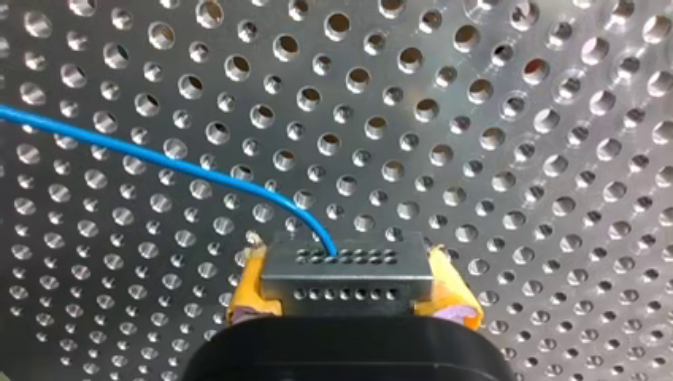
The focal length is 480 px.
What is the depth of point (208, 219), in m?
0.213
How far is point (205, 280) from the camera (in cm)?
23.2
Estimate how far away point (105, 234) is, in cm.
22.1
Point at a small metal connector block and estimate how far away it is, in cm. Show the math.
Position in the image: (367, 281)
Opposite edges: (262, 280), (432, 274)
Apparent span = √((432 - 262)² + (280 - 274)²) = 170 px
Actual span ≈ 3.9 cm
Depth = focal length × actual span / apparent span = 480 × 3.9 / 170 = 11.0 cm
